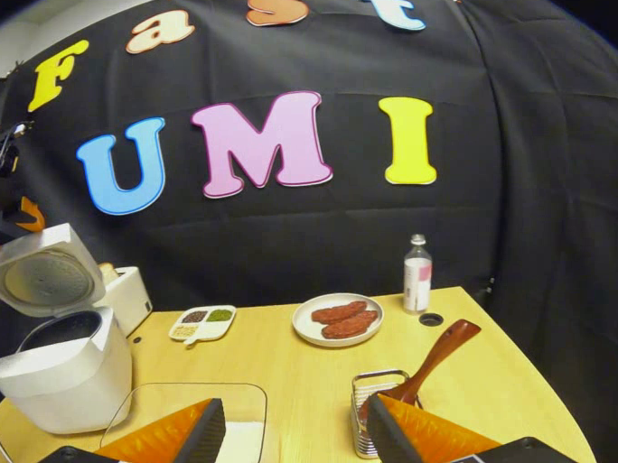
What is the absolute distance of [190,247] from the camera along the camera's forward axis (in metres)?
0.782

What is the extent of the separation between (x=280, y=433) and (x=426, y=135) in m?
0.891

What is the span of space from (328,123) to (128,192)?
611 mm

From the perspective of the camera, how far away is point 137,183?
72.8 cm

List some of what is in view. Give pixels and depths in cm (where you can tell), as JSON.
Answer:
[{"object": "small bottle", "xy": [418, 273], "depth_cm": 57.1}, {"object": "sectioned dish", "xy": [202, 321], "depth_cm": 63.8}, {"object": "wooden spoon", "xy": [435, 359], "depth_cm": 24.0}, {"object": "wire chopstick holder", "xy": [365, 395]}, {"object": "white rice cooker", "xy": [60, 376], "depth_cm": 22.9}]

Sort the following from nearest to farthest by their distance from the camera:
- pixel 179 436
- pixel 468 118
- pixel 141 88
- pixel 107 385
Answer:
pixel 179 436 → pixel 107 385 → pixel 141 88 → pixel 468 118

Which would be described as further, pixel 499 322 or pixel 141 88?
pixel 499 322

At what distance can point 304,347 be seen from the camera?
1.698 feet

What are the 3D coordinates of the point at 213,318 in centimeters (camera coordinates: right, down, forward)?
(-23.6, 23.8, 65.4)

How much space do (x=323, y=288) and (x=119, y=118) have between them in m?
0.869

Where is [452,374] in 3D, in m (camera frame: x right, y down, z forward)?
(0.241, 0.252, 0.375)

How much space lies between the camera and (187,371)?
1.504 ft

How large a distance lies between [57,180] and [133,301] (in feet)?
1.781

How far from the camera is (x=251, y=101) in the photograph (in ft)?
2.370

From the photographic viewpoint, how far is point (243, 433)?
0.293 m

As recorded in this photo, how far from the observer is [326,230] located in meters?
0.803

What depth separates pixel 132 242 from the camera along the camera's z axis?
2.491ft

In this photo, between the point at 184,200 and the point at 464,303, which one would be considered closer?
the point at 464,303
